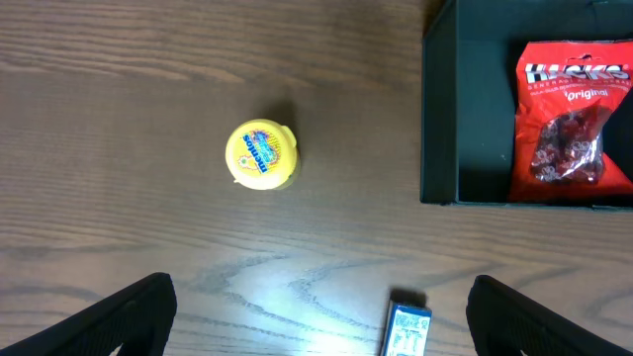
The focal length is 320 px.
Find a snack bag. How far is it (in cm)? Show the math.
Pixel: (572, 73)
Endpoints: (570, 42), (570, 199)
Span in pixels = 199 - 42 = 157 px
Physical span ≈ 14.7 cm
Depth = focal length · physical span / span in pixels = 320 · 14.7 / 157 = 30.0 cm
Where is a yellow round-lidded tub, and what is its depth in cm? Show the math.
Pixel: (262, 154)
Endpoints: (226, 154), (298, 154)
Span in pixels = 298 - 226 = 72 px
Physical span ≈ 5.7 cm
Depth = focal length · physical span / span in pixels = 320 · 5.7 / 72 = 25.3 cm
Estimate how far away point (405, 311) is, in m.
0.311
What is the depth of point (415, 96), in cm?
34.8
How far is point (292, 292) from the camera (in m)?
0.335
